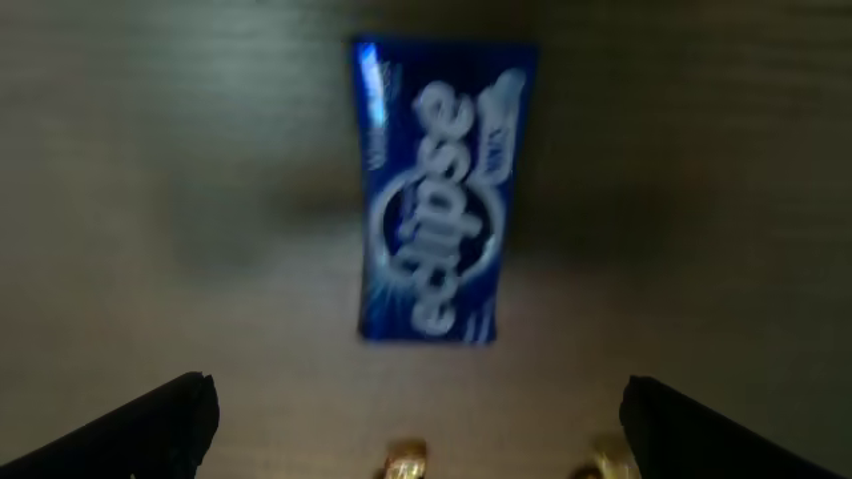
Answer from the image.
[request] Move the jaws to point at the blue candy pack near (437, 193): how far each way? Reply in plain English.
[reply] 0.1 inches right and 1.5 inches up to line up with the blue candy pack near (437, 193).
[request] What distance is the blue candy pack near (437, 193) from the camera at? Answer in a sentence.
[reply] The blue candy pack near (437, 193) sits about 3.8 inches away.
